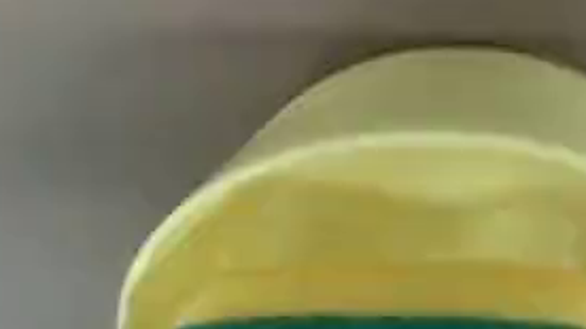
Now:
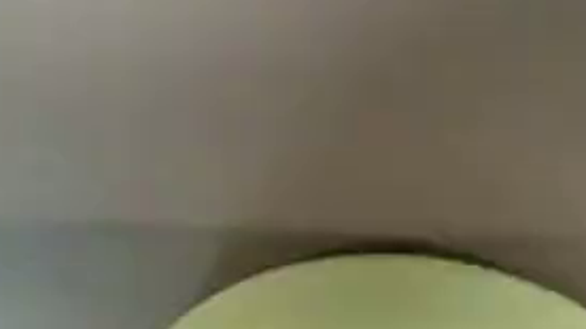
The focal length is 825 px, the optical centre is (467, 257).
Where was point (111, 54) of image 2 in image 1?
out of view
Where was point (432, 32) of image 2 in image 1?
out of view
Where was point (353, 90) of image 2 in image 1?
out of view
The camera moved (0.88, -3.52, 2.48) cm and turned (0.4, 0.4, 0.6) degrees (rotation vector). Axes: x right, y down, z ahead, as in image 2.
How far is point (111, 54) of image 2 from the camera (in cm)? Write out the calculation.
Same point in image 1: out of view, so can't triangulate
Depth: about 10.5 cm
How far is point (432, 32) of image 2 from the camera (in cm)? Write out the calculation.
Same point in image 1: out of view, so can't triangulate
Depth: about 10.1 cm
